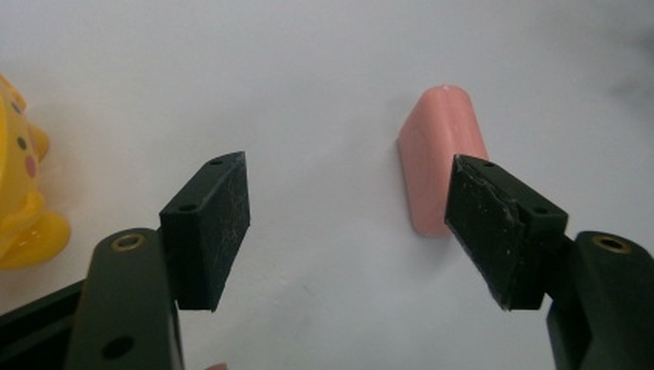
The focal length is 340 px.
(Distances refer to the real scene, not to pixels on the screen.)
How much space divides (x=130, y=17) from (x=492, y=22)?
0.31m

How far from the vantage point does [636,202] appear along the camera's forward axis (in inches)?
9.47

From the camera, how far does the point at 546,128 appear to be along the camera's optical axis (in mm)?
259

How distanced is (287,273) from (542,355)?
0.15m

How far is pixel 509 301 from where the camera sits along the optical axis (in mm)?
80

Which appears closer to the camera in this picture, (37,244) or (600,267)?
(600,267)

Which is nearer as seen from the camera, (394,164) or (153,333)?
(153,333)

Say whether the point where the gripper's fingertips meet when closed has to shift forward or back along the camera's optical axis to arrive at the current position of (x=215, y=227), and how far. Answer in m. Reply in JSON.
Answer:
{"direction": "back", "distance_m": 0.025}

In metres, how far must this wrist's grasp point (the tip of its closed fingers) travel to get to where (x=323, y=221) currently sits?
0.10

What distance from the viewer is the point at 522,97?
0.887ft

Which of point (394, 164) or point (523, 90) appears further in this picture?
point (523, 90)

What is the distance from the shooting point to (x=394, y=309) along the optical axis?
0.18 meters

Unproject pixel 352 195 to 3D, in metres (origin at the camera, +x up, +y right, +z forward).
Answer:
(-0.006, 0.016, 0.210)

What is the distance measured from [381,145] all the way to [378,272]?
8.7cm

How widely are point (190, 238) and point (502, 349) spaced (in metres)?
0.18

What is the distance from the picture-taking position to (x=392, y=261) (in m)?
0.20

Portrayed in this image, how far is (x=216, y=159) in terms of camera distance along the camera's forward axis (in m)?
0.10

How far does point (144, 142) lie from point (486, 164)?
194 millimetres

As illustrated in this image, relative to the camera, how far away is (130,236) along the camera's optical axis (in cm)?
7.5

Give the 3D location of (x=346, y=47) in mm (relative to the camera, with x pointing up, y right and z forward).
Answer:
(111, 15, 268)

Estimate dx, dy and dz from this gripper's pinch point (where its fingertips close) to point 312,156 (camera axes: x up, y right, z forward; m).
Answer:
(0.014, -0.014, 0.111)

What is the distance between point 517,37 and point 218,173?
1.050 ft

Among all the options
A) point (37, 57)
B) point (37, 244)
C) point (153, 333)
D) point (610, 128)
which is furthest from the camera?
point (610, 128)

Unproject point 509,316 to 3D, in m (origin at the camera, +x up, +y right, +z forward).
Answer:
(-0.075, 0.105, 0.191)

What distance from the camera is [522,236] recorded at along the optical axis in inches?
2.96

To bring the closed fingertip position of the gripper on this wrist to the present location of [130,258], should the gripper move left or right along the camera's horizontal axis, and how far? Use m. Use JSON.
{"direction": "left", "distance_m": 0.045}

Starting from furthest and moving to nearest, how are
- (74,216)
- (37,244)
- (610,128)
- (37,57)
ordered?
1. (610,128)
2. (37,57)
3. (74,216)
4. (37,244)
